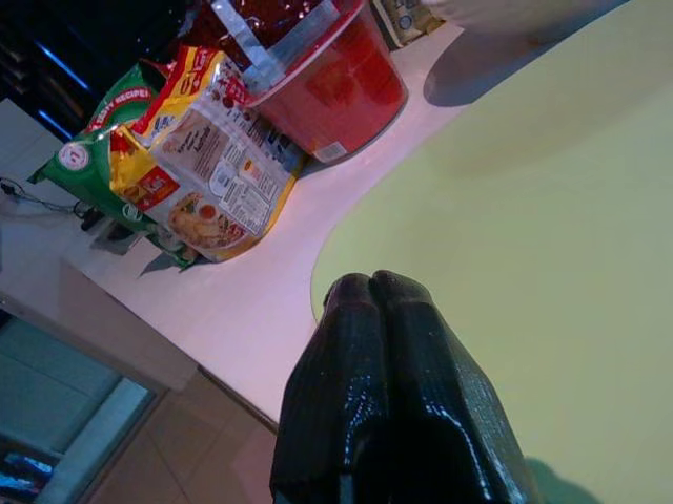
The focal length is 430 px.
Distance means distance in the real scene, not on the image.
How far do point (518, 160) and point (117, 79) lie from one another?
1.481ft

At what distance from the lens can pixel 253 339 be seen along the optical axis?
11.01 inches

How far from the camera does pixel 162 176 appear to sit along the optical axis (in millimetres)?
335

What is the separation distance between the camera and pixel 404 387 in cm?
6.4

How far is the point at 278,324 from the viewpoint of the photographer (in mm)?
272

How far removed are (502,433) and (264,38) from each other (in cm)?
43.6

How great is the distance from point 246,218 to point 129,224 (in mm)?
148

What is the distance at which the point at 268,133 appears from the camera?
15.82 inches

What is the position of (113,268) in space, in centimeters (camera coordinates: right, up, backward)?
(-40.0, -2.6, -74.9)

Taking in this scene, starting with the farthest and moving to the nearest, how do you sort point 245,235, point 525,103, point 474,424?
point 245,235
point 525,103
point 474,424

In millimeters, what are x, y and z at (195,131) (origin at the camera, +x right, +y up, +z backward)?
(-118, 100, -347)

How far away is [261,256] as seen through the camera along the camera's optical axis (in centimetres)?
36.3

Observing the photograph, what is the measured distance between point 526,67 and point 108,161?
1.184ft

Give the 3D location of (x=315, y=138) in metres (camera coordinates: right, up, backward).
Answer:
(-0.020, 0.099, -0.365)

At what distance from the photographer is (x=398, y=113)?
371 millimetres

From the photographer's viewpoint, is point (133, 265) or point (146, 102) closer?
point (146, 102)

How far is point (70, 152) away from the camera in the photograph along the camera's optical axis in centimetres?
39.6

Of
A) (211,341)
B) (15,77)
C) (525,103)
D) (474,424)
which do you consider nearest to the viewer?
(474,424)

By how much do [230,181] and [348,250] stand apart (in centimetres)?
16.9

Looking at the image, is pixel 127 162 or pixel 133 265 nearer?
pixel 127 162

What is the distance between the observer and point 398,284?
0.289ft

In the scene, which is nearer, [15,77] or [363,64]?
[363,64]

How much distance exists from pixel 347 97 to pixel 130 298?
0.389 m
